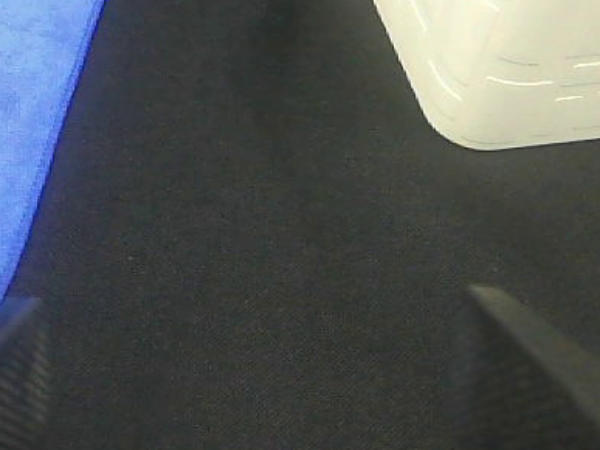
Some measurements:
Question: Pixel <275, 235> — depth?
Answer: Approx. 0.400m

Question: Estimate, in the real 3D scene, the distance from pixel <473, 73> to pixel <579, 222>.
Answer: Approx. 0.102m

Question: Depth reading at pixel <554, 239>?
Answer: Approx. 0.419m

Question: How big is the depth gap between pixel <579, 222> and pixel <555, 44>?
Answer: Approx. 0.061m

